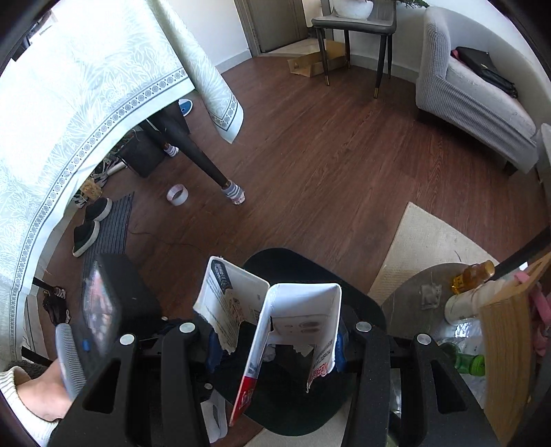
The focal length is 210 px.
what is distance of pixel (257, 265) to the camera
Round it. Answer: About 31 cm.
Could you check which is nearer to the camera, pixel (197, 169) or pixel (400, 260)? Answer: Pixel (400, 260), I think.
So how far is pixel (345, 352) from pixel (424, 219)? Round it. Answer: approx 66 cm
